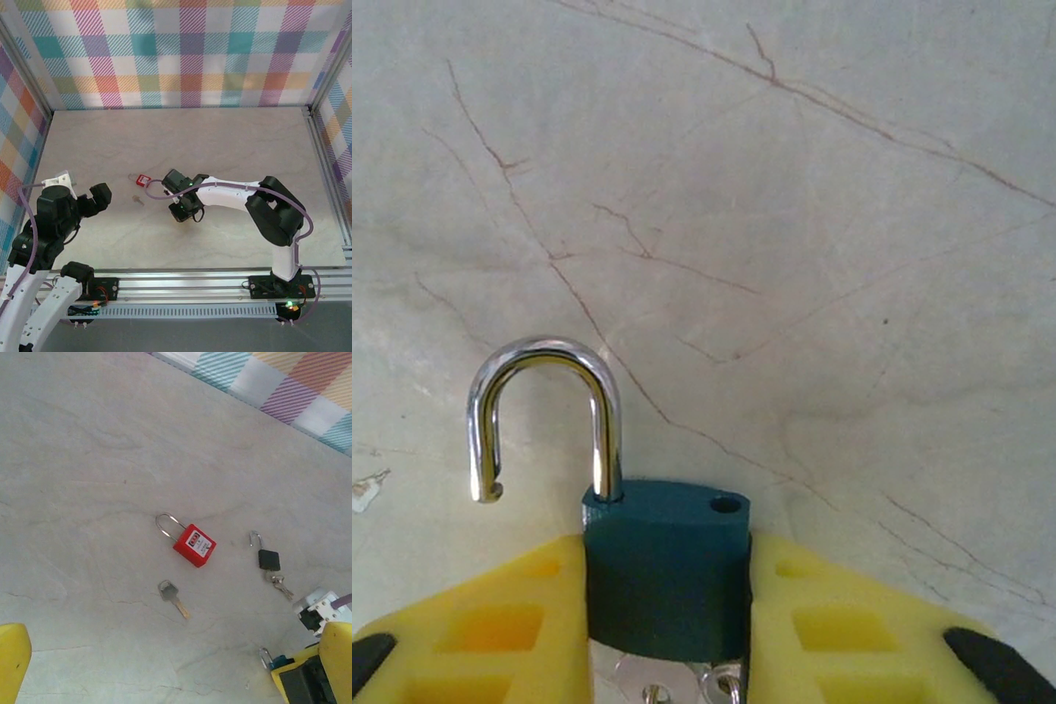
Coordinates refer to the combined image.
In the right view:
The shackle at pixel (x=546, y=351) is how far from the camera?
8.1 centimeters

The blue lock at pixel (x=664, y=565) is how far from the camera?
8.2 centimeters

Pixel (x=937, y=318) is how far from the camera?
8.6 centimeters

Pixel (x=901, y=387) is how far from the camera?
8.8 centimeters

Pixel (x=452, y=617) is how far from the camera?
6.5 centimeters

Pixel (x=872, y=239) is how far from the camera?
8.3 centimeters

